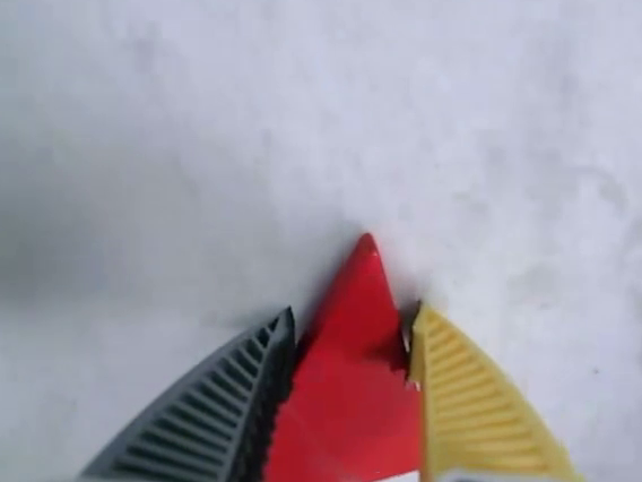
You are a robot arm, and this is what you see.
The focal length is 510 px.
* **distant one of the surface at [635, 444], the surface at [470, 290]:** the surface at [635, 444]
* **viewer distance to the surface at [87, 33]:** 0.098 metres
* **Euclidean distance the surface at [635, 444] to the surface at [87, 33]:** 0.171 metres
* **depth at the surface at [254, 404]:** 0.095 metres
